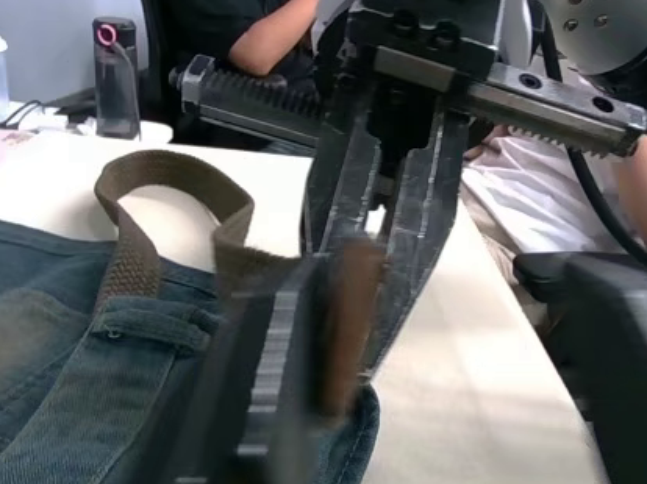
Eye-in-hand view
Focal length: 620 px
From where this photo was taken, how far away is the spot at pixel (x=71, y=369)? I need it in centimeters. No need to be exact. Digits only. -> 28
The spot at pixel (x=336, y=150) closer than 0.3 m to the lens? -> yes
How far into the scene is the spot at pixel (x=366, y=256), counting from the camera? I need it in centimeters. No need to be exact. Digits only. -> 9
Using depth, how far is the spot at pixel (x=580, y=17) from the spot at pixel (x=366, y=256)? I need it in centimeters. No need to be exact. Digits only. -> 21
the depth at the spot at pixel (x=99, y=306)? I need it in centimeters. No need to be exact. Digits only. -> 33
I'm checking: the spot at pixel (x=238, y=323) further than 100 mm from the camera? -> no
